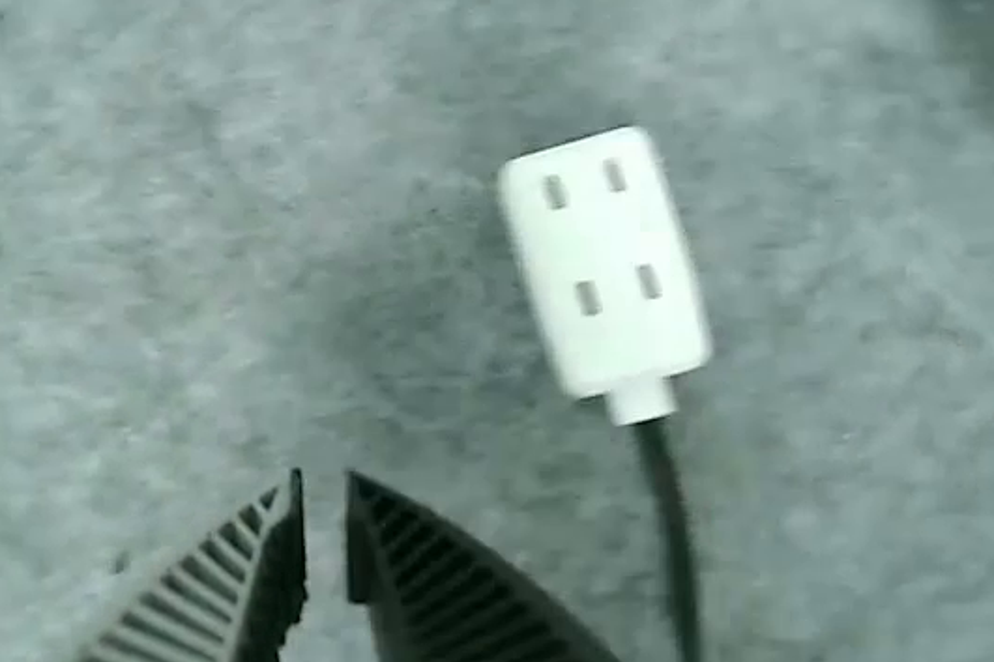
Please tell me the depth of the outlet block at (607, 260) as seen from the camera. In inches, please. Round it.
Maybe 6 in.
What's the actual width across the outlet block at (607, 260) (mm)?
29 mm or so.
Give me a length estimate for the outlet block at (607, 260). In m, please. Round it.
Around 0.04 m, longest side.
